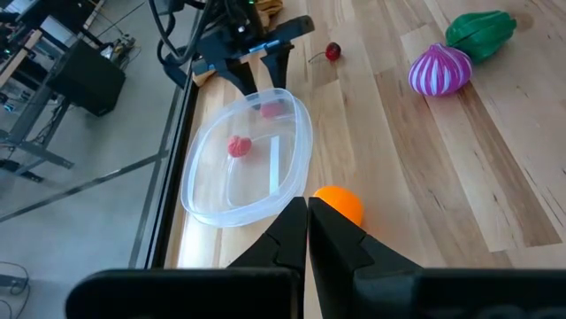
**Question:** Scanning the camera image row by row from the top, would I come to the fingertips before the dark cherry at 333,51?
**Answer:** No.

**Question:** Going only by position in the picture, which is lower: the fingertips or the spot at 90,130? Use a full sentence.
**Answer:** In the picture, the fingertips appear lower than the spot at 90,130.

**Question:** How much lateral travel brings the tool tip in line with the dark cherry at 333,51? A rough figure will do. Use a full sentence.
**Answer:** The left/right displacement of the dark cherry at 333,51 relative to the tool tip is 0.06 metres to the right.

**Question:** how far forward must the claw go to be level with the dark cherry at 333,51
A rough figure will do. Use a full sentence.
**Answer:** Ignoring sideways offset, the dark cherry at 333,51 is ahead of the fingertips along the gripper's axis by 0.32 metres.

